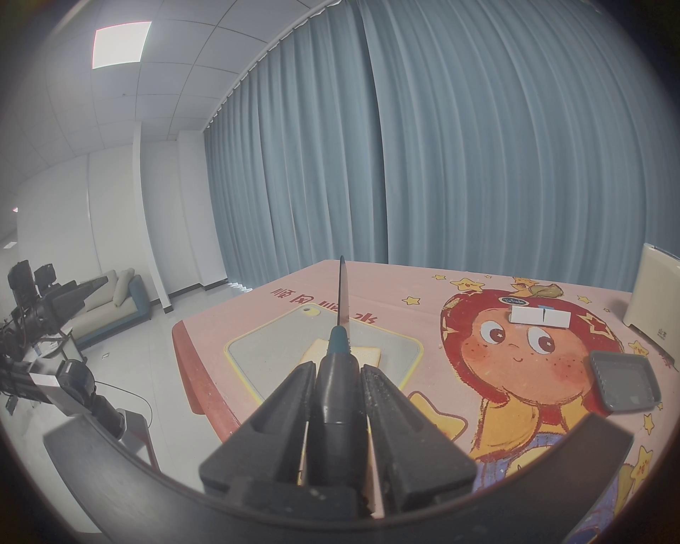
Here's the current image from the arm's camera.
### Work out how far pixel (205,265) is from the camera's viewpoint.
Approx. 2.82 metres.

### Pixel (336,281) is how far from the camera?
Approx. 0.52 metres.

### Camera distance of pixel (184,265)?
Approx. 2.69 metres.

